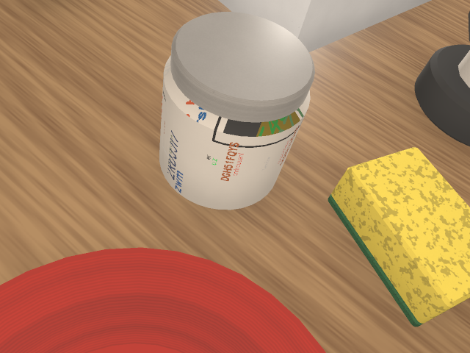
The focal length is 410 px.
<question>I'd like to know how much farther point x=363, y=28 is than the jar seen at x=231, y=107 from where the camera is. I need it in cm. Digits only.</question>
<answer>24</answer>
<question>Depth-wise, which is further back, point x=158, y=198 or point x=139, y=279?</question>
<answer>point x=158, y=198</answer>
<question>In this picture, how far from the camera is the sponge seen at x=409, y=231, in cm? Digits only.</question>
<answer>24</answer>
